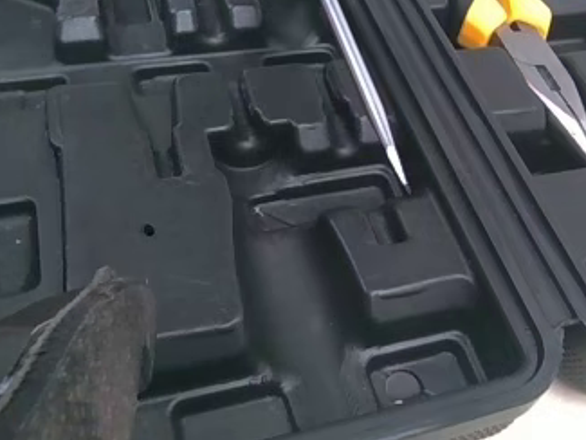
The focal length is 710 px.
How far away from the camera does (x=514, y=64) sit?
23.1cm

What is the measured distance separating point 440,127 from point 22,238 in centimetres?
11.9

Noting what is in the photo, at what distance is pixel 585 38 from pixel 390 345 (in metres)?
0.163

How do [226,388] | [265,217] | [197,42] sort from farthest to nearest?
[197,42], [265,217], [226,388]

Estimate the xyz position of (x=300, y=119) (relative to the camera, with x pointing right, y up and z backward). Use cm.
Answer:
(0.2, 3.0, -21.2)

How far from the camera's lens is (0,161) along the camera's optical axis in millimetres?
209

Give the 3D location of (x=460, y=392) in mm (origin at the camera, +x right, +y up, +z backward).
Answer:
(37, -38, -153)

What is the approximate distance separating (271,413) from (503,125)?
0.114m

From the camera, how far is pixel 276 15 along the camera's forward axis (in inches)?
9.77

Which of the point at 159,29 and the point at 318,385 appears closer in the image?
the point at 318,385

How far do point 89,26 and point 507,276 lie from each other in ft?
0.503

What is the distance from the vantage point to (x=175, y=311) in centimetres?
16.8

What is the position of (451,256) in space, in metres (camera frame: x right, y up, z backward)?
(0.042, -0.010, -0.184)

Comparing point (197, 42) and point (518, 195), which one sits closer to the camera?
point (518, 195)

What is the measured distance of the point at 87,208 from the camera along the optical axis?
0.185 meters

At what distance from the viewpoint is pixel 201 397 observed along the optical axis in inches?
6.57

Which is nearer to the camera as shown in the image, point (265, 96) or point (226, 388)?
point (226, 388)

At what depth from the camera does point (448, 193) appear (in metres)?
0.191

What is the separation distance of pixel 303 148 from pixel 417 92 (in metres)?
0.039

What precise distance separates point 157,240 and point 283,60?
88mm

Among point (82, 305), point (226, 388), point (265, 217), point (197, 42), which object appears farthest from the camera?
point (197, 42)

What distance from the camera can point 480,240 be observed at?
0.597ft

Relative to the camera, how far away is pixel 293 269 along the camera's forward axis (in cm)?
18.9
